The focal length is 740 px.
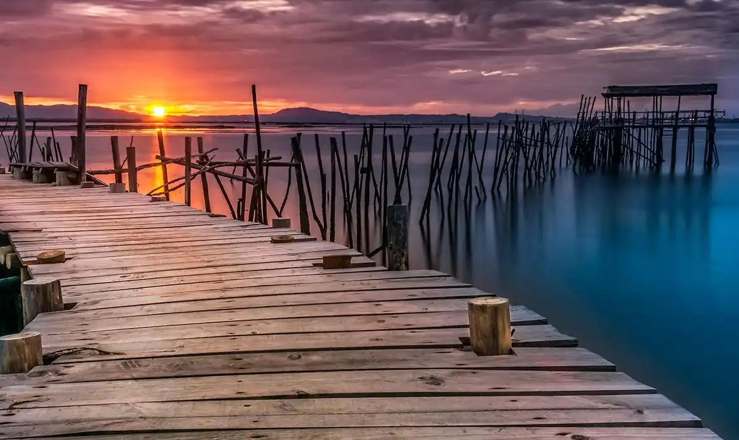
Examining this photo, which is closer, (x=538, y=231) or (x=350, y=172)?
(x=538, y=231)

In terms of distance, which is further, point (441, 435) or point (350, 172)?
point (350, 172)

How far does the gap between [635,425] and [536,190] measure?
30962 millimetres

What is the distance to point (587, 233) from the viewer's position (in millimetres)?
22775

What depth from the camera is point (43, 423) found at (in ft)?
9.93

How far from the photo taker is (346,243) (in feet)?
68.2

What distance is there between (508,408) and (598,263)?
1617cm

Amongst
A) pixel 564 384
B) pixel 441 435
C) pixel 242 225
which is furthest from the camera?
pixel 242 225

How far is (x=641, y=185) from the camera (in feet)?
117

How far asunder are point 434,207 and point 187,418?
2479cm

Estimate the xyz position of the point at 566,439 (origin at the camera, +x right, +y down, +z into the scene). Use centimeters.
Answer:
(76, 84, 297)

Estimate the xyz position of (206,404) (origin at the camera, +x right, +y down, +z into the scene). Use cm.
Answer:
(-73, 82, 329)

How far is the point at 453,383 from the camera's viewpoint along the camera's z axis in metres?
3.56

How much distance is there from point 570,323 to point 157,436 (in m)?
11.5

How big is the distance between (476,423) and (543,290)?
43.7 feet

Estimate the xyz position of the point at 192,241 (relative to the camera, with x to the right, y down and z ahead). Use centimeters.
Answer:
(-192, 23, 794)

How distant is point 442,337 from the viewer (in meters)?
4.28

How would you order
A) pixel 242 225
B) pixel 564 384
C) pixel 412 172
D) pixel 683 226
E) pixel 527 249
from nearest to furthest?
pixel 564 384 < pixel 242 225 < pixel 527 249 < pixel 683 226 < pixel 412 172

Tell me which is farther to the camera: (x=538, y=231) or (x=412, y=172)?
(x=412, y=172)

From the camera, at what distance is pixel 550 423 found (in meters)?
3.11

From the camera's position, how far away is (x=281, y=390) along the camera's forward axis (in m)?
3.46

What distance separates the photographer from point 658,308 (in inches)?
567

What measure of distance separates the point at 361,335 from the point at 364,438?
1392mm
